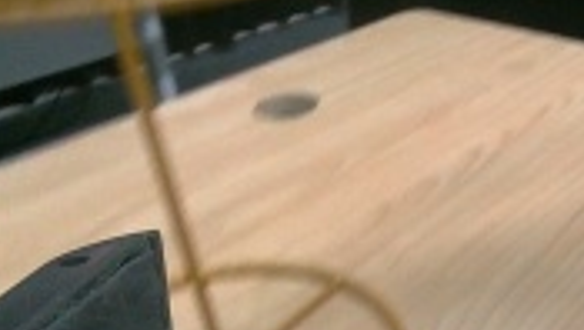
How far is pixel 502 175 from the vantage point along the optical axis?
0.444 m

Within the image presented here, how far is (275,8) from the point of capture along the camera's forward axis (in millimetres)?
2723

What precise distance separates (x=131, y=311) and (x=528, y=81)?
0.537 meters

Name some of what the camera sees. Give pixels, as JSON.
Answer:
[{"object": "stand", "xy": [158, 155]}]

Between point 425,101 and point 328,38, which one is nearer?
point 425,101

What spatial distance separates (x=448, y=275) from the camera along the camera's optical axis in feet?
1.180

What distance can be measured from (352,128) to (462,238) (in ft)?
0.545

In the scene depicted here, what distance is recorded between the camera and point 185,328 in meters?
0.357

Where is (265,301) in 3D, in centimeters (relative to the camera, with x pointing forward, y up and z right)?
(36.4, -6.8, -1.2)

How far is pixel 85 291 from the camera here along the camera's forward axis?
7.6 cm

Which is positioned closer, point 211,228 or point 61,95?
point 211,228

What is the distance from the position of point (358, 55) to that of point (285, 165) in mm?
211

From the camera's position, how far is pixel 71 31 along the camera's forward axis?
1.854m

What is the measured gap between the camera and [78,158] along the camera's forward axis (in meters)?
0.544

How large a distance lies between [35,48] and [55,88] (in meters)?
0.536

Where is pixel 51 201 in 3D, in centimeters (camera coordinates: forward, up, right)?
(49.2, -2.5, -14.5)

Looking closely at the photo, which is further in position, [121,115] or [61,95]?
[61,95]

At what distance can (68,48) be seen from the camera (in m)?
1.866
